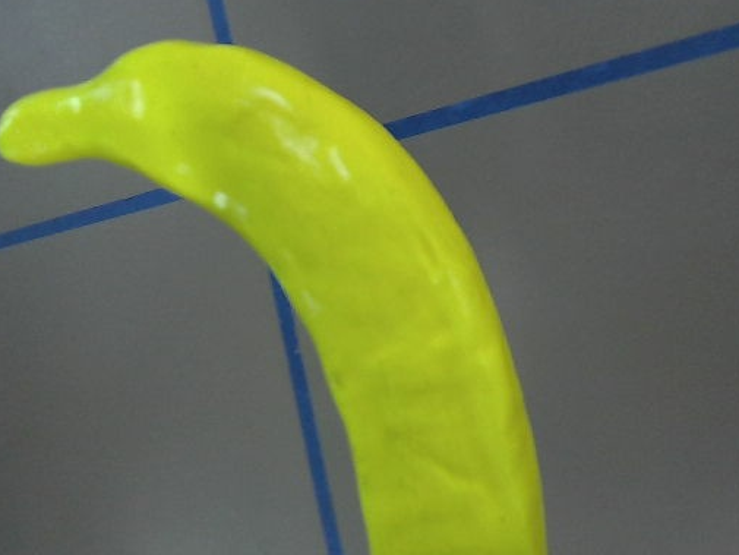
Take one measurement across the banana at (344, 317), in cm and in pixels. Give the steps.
Actual span ≈ 13.0 cm
Edges: (122, 57), (546, 553)
Apparent span = √((546 - 122)² + (553 - 57)²) = 653 px
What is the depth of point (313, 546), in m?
0.385
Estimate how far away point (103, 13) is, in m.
0.412
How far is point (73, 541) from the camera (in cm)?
46.0
